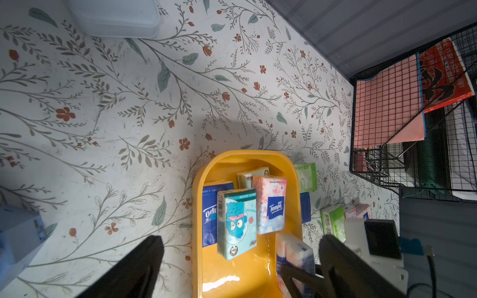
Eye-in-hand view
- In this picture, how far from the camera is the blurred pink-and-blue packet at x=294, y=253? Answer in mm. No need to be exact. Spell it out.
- two hundred twenty-one millimetres
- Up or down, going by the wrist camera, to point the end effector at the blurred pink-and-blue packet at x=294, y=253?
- down
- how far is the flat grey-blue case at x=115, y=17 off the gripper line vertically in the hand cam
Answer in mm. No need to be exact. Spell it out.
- up: one hundred twenty-six millimetres
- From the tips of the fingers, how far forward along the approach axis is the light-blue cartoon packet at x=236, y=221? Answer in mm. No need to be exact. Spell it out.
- eighty-two millimetres
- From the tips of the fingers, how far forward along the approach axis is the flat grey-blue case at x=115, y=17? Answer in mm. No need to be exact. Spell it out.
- one hundred sixty-two millimetres
